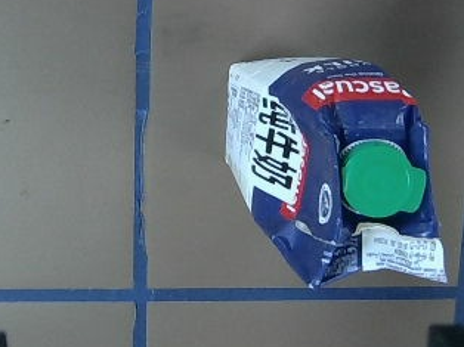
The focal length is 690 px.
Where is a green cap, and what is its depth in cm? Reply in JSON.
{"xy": [384, 185], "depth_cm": 28.7}
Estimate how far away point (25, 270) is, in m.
0.49
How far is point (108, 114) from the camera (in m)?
0.47
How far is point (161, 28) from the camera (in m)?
0.46
